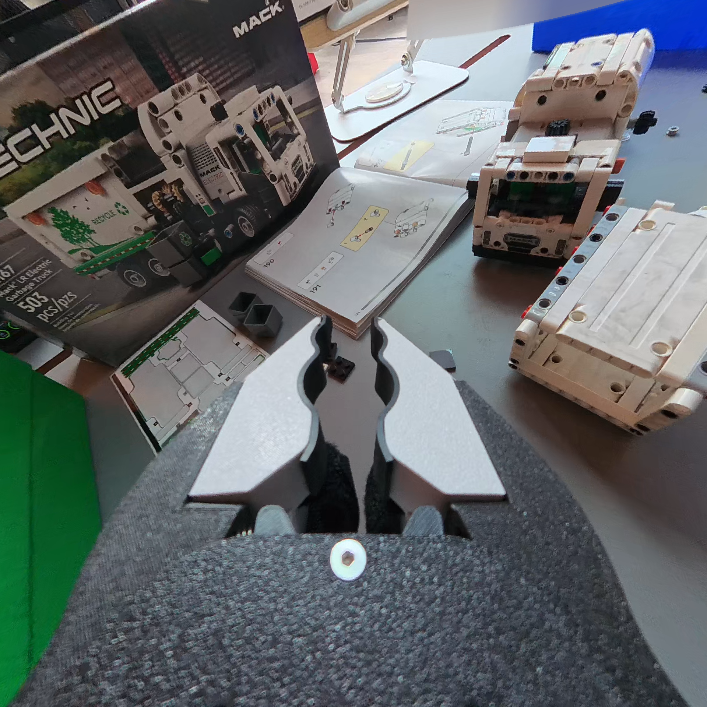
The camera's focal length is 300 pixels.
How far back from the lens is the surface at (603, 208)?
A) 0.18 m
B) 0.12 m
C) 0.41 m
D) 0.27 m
A)

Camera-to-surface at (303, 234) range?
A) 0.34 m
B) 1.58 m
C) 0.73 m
A)

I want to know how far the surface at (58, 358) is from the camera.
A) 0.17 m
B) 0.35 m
B)

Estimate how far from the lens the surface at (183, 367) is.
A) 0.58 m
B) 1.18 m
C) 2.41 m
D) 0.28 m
D)

